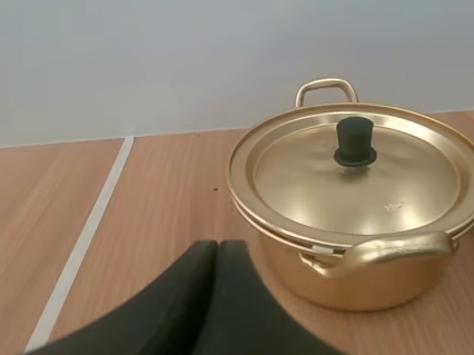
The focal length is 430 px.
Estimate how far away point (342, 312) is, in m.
0.276
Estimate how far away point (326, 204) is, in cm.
25.5
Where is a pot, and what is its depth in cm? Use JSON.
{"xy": [363, 194], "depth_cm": 25.8}
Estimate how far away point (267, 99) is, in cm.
48.5
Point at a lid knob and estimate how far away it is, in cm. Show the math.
Position in the image: (355, 154)
Endpoints: (355, 117), (355, 166)
Apparent span = 166 - 117 = 49 px
Actual span ~ 3.1 cm
Depth = focal length * actual span / apparent span = 430 * 3.1 / 49 = 27.2 cm
